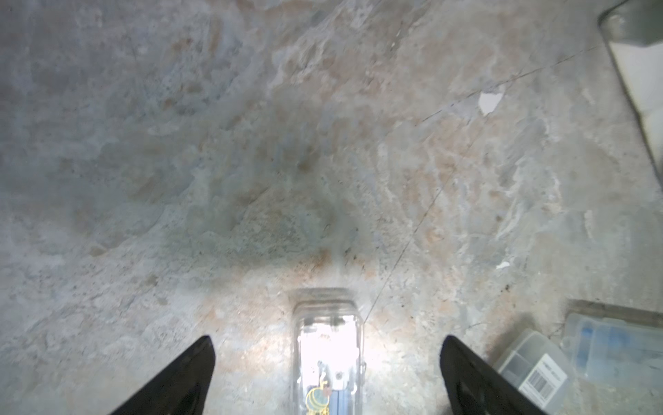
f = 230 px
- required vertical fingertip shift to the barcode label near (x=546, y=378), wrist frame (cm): 7.6 down
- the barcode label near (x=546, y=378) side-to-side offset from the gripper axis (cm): 14.8 right
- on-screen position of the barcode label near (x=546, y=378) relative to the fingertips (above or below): below
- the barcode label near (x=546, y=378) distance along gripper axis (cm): 3.0
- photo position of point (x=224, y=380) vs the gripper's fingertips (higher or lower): lower
